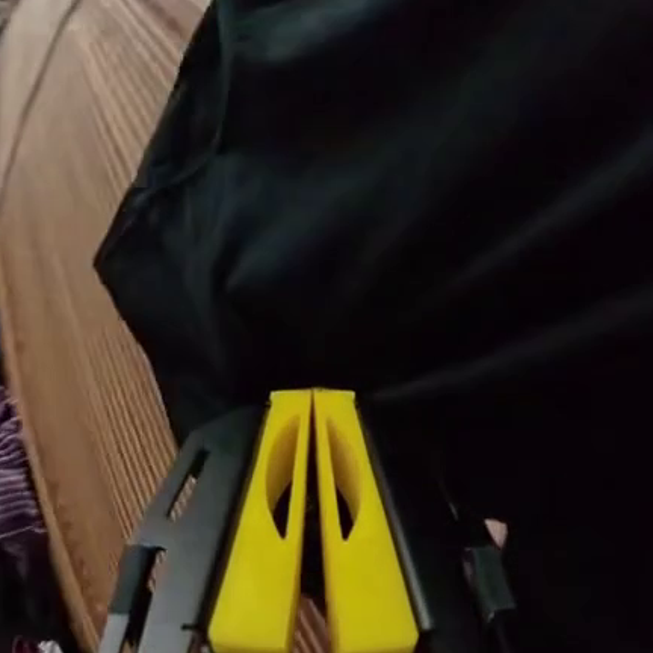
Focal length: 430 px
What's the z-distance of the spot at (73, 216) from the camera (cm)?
40.5 centimeters from the camera.

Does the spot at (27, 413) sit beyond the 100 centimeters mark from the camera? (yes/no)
No.

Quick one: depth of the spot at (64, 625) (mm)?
It's about 492 millimeters away.

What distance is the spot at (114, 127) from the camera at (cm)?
35.4 centimeters or so.

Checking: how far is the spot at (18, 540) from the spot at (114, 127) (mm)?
596 millimeters

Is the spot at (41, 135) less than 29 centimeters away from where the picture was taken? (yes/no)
No.

